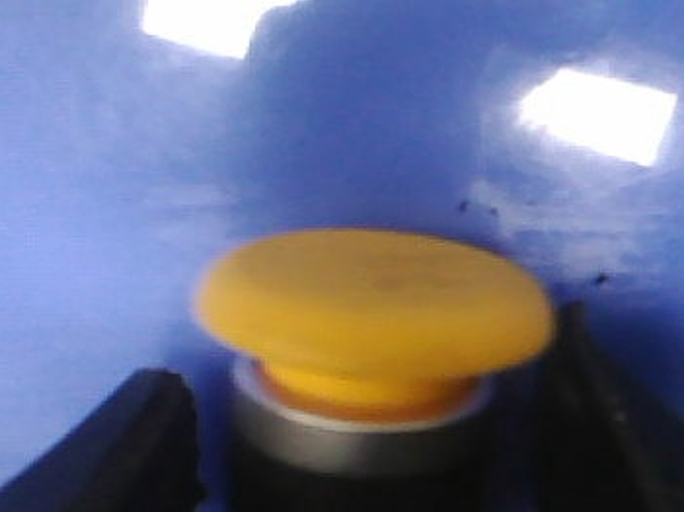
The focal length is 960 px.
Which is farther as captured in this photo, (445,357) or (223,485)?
(223,485)

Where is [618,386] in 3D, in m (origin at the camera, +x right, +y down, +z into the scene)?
(0.030, 0.014, 0.104)

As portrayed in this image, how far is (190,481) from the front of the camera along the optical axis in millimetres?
112

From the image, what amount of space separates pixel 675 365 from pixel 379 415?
0.142ft

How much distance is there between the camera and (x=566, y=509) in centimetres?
10.8

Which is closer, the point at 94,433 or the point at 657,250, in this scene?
the point at 94,433

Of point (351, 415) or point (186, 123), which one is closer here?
point (351, 415)

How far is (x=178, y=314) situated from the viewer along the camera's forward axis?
126 mm

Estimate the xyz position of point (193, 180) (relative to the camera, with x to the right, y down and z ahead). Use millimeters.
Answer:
(-19, -10, 122)

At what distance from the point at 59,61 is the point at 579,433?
77 mm

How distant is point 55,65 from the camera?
121 millimetres

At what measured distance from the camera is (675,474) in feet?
0.276

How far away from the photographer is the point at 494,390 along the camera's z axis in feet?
0.363

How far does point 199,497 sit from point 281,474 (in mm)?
22

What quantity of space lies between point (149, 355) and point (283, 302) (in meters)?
0.035

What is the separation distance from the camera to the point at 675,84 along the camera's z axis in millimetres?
115

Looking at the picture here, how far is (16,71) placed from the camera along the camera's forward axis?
0.122 m

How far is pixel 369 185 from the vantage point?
0.395ft

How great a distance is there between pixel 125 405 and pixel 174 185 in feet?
0.106

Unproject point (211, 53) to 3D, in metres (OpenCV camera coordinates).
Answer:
(-0.016, -0.025, 0.119)

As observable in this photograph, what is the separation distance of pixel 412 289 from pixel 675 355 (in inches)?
1.55
